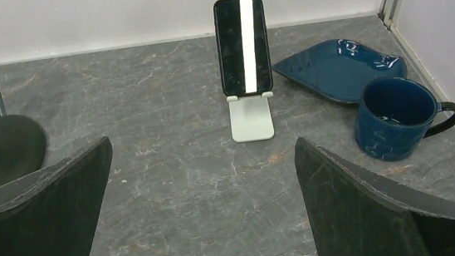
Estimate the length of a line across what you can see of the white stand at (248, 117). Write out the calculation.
Actual size: about 6.5 cm
Opposite edges: (231, 120), (270, 115)
Size in pixels = sqrt((270 - 231)^2 + (120 - 115)^2) = 39 px
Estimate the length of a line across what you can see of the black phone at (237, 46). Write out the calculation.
Actual size: about 7.3 cm
Opposite edges: (218, 49), (267, 43)
Size in pixels = sqrt((267 - 218)^2 + (49 - 43)^2) = 49 px
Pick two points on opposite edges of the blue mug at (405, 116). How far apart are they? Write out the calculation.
Actual size: about 11.0 cm
Opposite edges: (384, 159), (421, 86)
Size in pixels = sqrt((421 - 384)^2 + (159 - 86)^2) = 82 px
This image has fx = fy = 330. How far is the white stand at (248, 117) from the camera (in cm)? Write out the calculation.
Depth = focal length * actual size / size in pixels = 330 * 6.5 / 39 = 55.0 cm
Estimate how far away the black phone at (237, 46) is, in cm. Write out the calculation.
Depth = focal length * actual size / size in pixels = 330 * 7.3 / 49 = 49.2 cm
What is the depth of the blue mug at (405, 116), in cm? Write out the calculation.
Depth = focal length * actual size / size in pixels = 330 * 11.0 / 82 = 44.3 cm
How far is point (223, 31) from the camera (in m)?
0.487
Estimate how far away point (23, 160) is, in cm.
34.8
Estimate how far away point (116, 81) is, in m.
0.667
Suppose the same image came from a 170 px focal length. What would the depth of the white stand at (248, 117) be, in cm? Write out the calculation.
Depth = focal length * actual size / size in pixels = 170 * 6.5 / 39 = 28.3 cm
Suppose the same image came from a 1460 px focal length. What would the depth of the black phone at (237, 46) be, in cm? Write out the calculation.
Depth = focal length * actual size / size in pixels = 1460 * 7.3 / 49 = 217.5 cm
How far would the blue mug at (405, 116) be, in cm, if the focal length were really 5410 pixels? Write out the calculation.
Depth = focal length * actual size / size in pixels = 5410 * 11.0 / 82 = 725.7 cm
